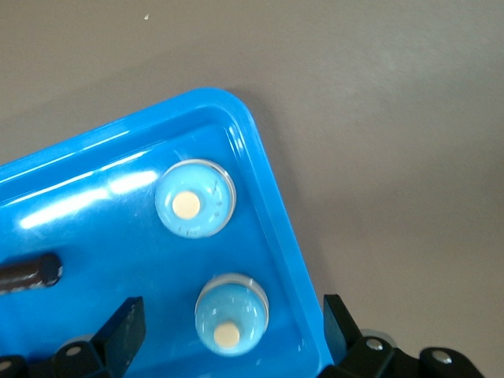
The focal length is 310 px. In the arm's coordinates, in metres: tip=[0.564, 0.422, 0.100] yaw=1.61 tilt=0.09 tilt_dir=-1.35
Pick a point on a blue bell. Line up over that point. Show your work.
Blue bell: at (233, 314)
Where the gripper would land: (250, 244)
Offset right in the picture ~ -0.011 m
Offset up in the picture ~ -0.047 m
Picture right, in the arm's axes = (cos(yaw), sin(yaw)) = (cos(1.61), sin(1.61)) = (-0.039, 0.999)
Picture up, in the arm's axes = (-sin(yaw), cos(yaw)) = (-0.999, -0.039)
Move = offset right * picture right + offset up * picture up = -0.011 * (-0.039, 0.999) + (-0.047) * (-0.999, -0.039) = (0.047, -0.009) m
Goal = tip + move = (0.564, 0.422) + (0.047, -0.009) = (0.611, 0.413) m
Distance to move = sqrt(0.047**2 + (-0.009)**2) = 0.048 m
Lined up before the move (within 0.02 m)? 0.048 >= 0.02, so no
